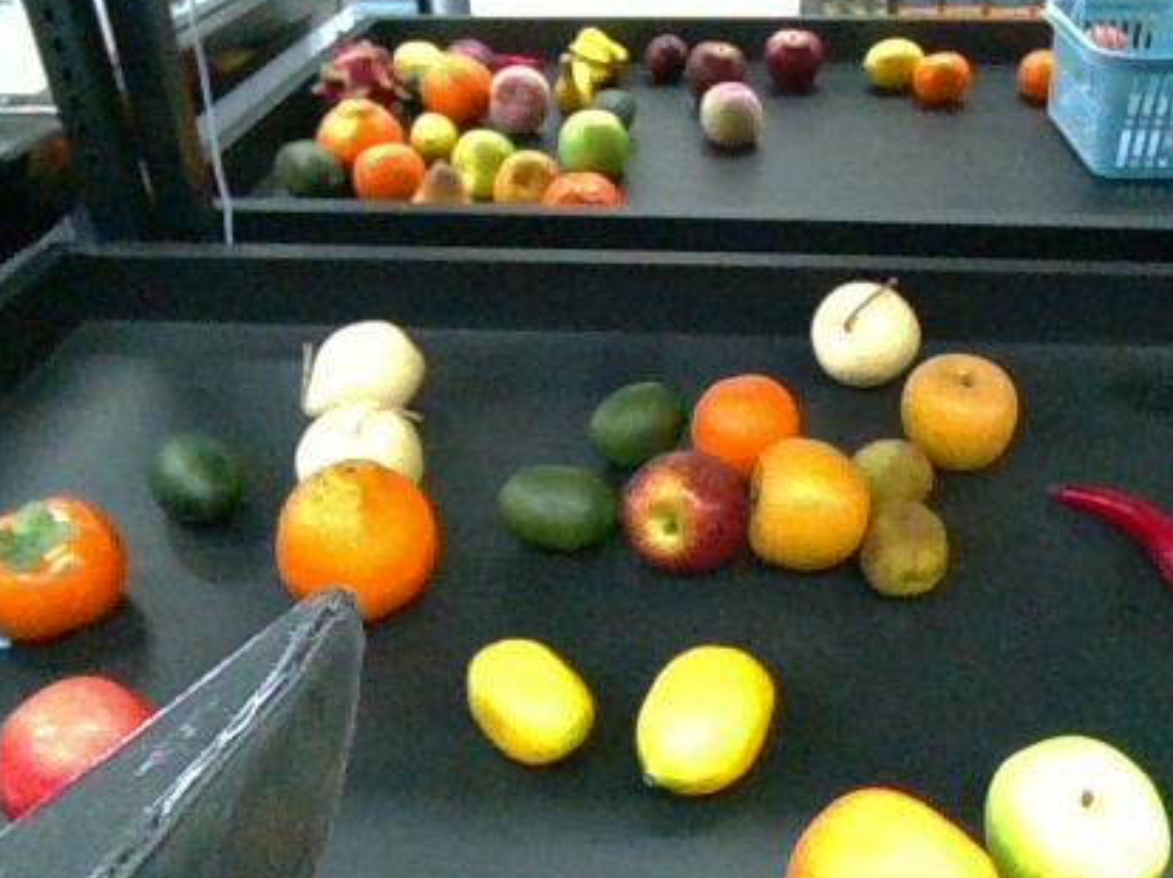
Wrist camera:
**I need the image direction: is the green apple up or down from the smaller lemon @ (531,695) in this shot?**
down

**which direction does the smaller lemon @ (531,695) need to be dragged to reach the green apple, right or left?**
right

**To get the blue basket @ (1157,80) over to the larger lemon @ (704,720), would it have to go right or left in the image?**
left

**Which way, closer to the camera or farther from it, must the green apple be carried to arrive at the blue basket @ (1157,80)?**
farther

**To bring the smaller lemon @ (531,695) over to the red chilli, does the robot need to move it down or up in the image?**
up

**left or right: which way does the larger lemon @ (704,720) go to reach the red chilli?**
right

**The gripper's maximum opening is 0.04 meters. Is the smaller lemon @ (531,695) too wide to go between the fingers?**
Yep

